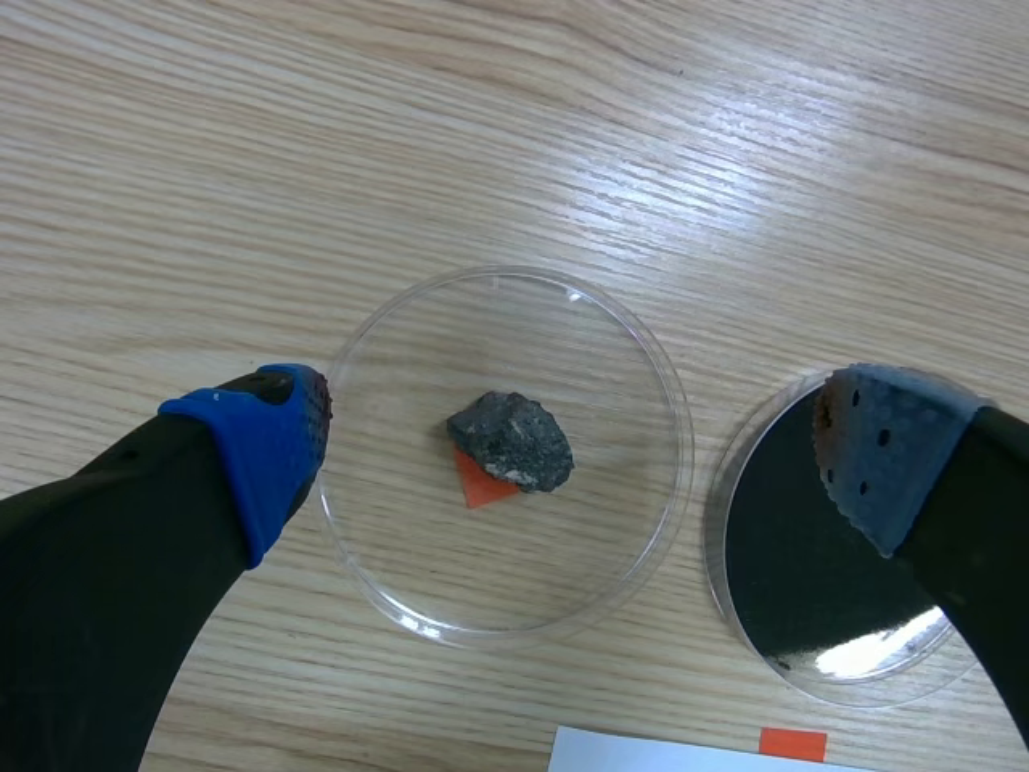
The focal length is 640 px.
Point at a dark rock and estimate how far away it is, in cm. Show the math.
Pixel: (512, 438)
Edge pixels: (474, 404), (562, 481)
Size in pixels = √((562 − 474)² + (481 − 404)²) = 117 px
True size ≈ 2.9 cm
Distance = focal length × true size ÷ size in pixels = 640 × 2.9 ÷ 117 = 15.9 cm
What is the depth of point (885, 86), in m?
0.18
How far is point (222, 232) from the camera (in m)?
0.16
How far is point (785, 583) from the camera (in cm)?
17.3
